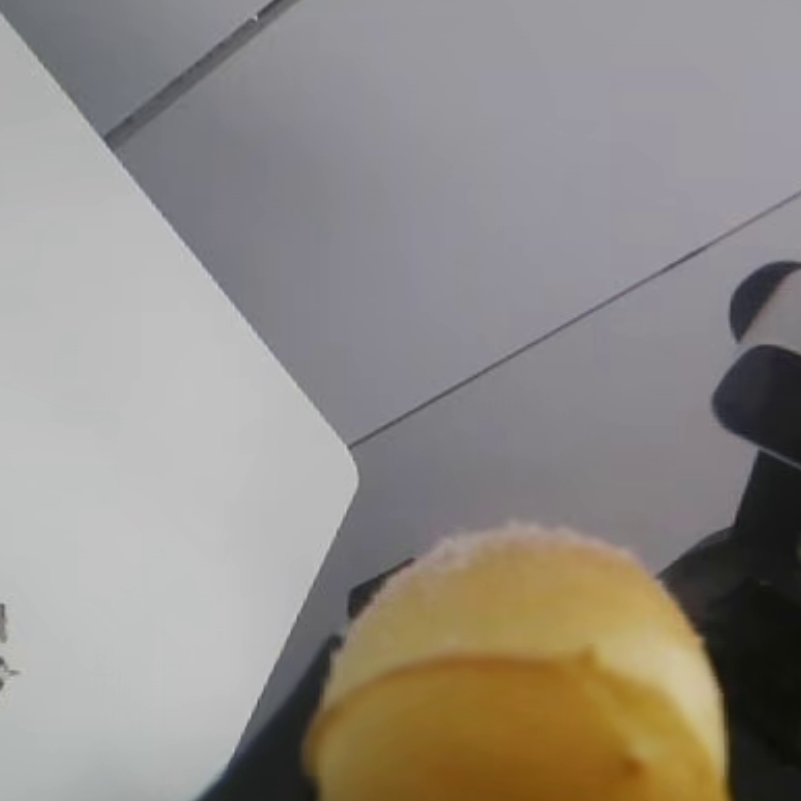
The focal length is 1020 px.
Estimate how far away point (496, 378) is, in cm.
101.8
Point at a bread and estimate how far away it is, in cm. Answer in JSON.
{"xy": [515, 741], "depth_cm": 7.0}
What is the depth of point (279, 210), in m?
0.95
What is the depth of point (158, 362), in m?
0.62
